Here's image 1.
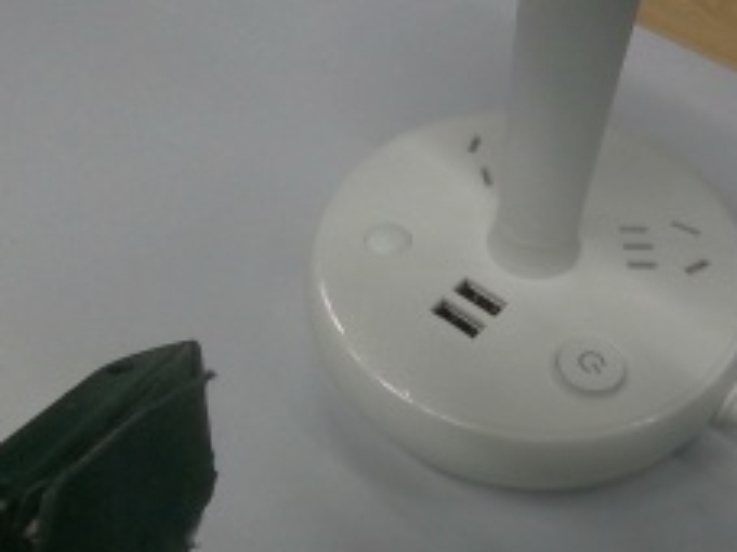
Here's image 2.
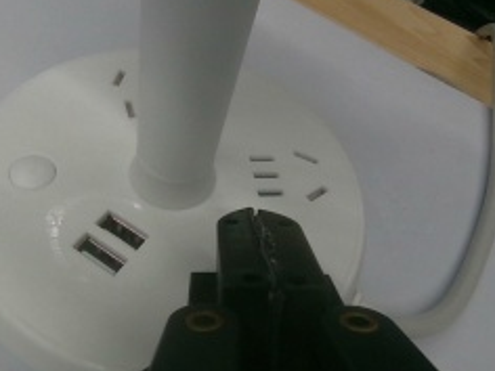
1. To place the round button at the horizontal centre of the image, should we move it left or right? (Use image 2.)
right
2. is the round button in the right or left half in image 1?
right
